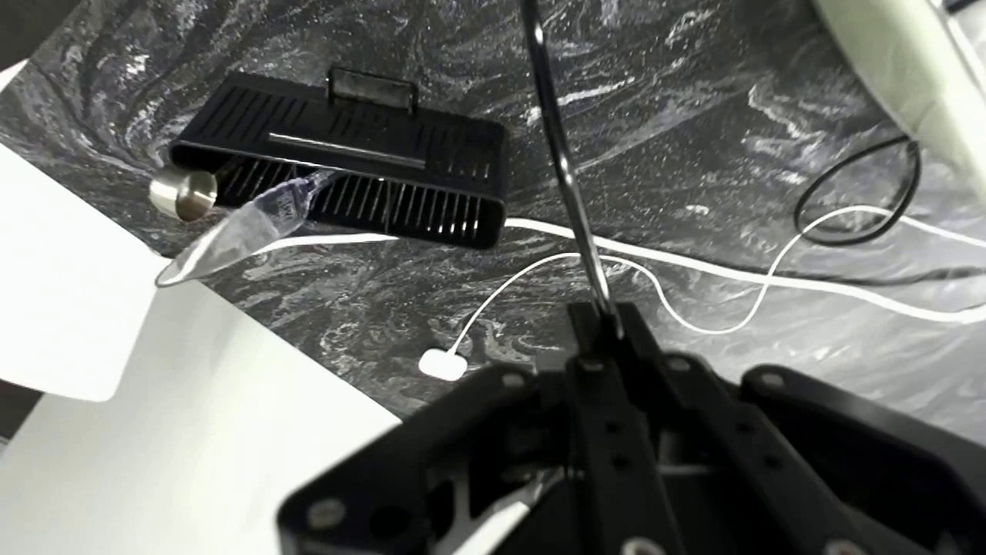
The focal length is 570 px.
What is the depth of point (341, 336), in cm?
77.2
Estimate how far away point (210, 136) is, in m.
0.430
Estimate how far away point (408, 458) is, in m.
0.096
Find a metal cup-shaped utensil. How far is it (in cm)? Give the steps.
Position in the image: (182, 193)
Edges: (179, 220), (189, 170)
Span in the image = √((189 - 179)² + (220 - 170)²) = 51 px
True span ≈ 3.8 cm
Distance = focal length · true span / span in the image = 570 · 3.8 / 51 = 42.5 cm
